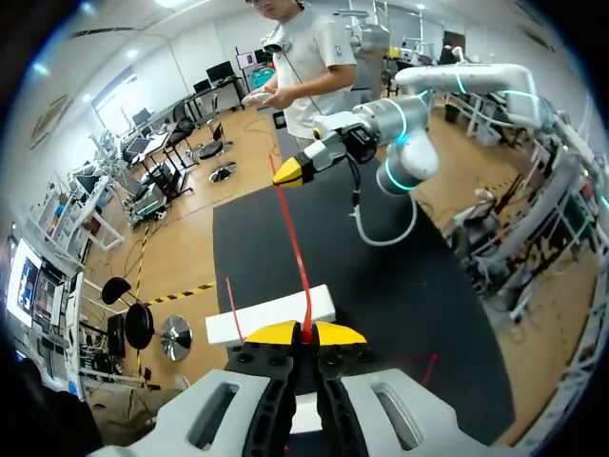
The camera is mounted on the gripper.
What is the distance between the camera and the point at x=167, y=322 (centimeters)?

About 124.6 cm.

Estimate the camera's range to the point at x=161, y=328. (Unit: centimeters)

That's 123.4 cm.

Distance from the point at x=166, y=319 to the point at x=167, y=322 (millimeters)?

Best guess: 27 mm.

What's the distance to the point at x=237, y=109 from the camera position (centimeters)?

I'd estimate 366.9 cm.

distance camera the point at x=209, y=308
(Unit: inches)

Depth: 51.5 in.

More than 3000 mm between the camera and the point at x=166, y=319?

no

